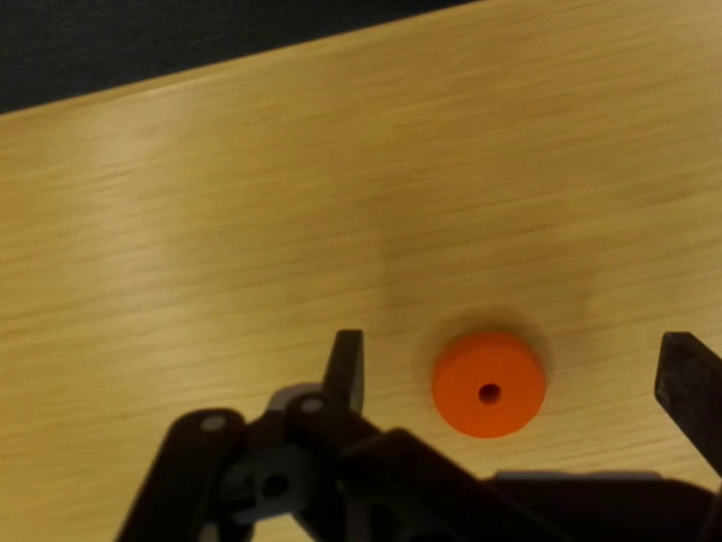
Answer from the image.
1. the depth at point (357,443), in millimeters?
96 mm
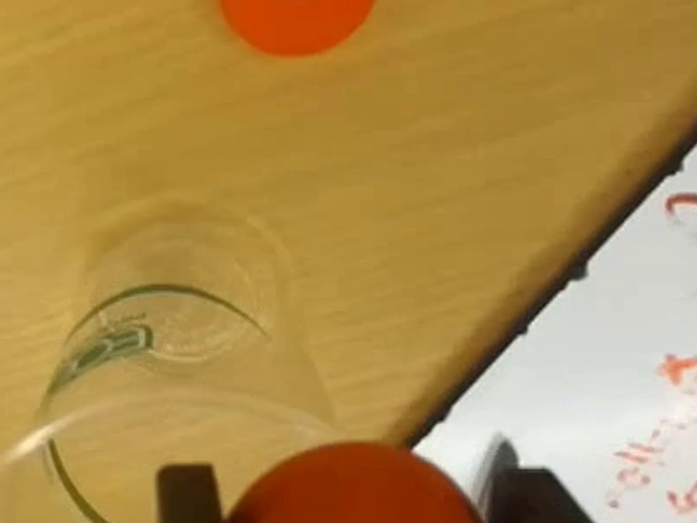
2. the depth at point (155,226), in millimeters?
335 mm
